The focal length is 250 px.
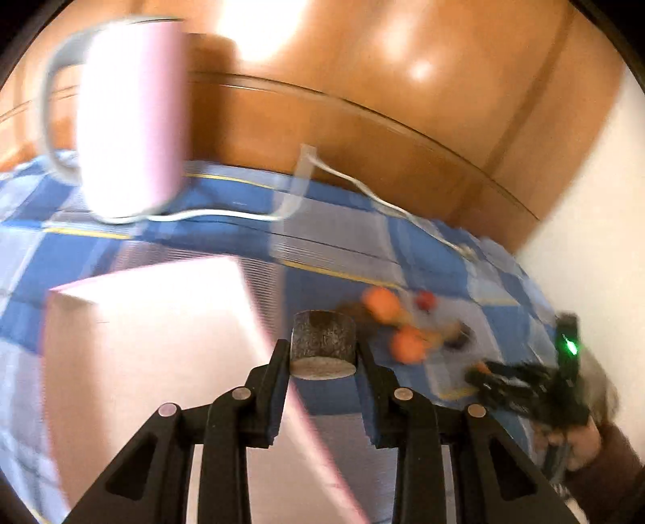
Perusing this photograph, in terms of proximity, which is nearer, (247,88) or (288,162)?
(247,88)

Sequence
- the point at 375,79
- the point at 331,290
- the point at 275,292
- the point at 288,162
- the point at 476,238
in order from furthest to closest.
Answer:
the point at 476,238, the point at 288,162, the point at 375,79, the point at 331,290, the point at 275,292

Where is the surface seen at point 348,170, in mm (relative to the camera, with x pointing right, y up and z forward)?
(52, 201, 420)

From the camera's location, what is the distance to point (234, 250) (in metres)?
0.249

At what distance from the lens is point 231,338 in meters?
0.187

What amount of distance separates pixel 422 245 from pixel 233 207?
30.0 centimetres

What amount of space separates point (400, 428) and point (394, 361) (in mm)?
184

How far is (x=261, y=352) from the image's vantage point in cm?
17.6

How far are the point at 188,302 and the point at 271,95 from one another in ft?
1.078

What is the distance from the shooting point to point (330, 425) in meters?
0.170

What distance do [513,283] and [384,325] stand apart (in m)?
0.502

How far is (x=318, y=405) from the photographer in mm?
180

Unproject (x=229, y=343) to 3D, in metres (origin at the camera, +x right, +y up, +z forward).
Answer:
(-0.073, -0.050, 0.184)

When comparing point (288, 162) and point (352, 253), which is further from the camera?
point (288, 162)

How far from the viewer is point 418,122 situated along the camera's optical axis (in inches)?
13.73

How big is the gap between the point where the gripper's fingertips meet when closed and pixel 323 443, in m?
0.093

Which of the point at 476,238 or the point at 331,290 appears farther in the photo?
the point at 476,238

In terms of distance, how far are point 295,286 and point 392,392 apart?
0.186 m

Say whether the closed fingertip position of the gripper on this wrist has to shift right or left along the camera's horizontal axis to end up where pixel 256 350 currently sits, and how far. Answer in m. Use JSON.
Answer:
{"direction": "left", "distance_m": 0.050}

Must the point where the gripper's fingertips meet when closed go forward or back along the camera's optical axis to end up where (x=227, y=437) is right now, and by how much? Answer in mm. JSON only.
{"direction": "back", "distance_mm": 78}

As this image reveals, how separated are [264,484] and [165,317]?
0.491 ft

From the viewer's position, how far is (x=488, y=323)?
0.345 m

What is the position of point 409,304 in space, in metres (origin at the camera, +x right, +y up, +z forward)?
(0.114, -0.030, 0.302)

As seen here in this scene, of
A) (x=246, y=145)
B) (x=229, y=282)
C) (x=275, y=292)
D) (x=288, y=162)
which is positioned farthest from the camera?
(x=288, y=162)

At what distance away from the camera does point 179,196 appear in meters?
0.266

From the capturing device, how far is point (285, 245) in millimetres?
283

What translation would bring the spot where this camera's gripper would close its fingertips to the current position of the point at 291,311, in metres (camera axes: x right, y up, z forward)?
(-0.027, 0.006, 0.098)
